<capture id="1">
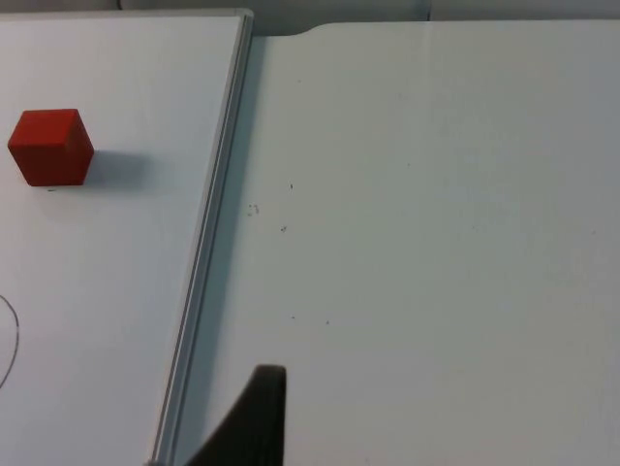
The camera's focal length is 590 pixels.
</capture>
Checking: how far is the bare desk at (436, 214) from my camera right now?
~520 mm.

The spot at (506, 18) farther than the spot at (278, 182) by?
~191 mm.

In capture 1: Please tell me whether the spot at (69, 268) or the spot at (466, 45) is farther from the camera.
The spot at (466, 45).

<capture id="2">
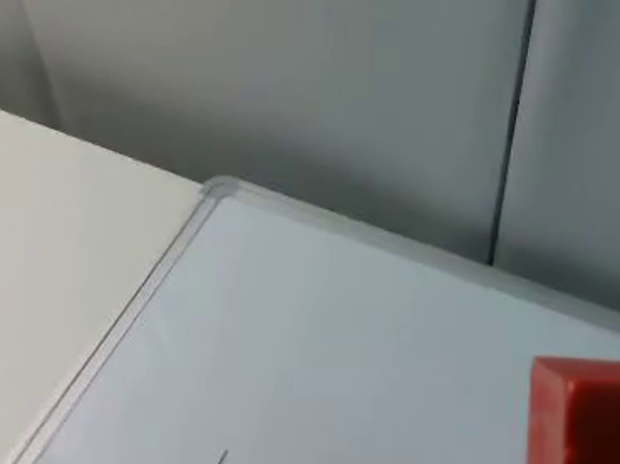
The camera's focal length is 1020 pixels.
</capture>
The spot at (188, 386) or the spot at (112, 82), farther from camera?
The spot at (112, 82).

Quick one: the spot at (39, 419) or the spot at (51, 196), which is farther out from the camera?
The spot at (51, 196).

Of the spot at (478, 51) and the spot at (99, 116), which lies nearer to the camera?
The spot at (478, 51).

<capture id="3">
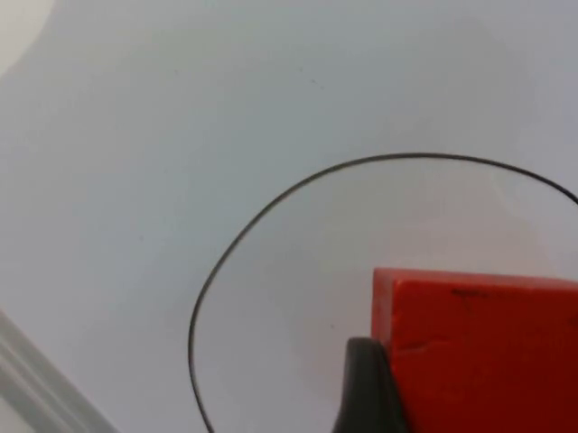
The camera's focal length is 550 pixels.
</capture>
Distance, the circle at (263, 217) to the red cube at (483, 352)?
~72 mm.

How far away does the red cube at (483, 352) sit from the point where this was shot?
~103 mm.

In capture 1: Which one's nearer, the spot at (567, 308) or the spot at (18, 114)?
The spot at (567, 308).

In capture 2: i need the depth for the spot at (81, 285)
~722 mm.

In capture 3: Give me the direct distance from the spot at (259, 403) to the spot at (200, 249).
~46 mm.

